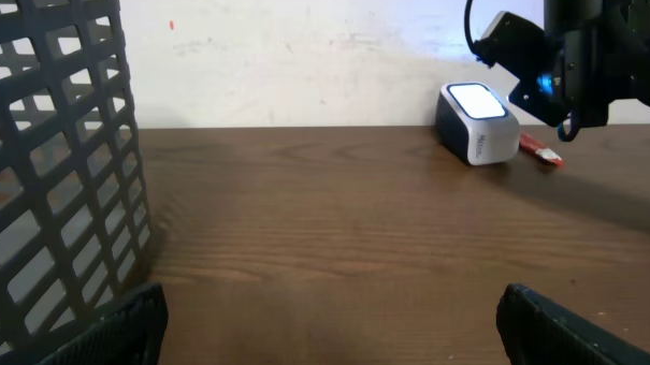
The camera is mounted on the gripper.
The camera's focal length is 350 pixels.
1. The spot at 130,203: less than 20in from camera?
Yes
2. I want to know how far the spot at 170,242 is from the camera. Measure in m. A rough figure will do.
0.37m
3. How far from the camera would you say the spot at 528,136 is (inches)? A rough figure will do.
22in
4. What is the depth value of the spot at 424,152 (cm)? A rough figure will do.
54cm
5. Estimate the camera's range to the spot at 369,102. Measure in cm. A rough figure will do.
61cm
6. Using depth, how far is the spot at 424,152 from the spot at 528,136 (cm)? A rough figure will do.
19cm
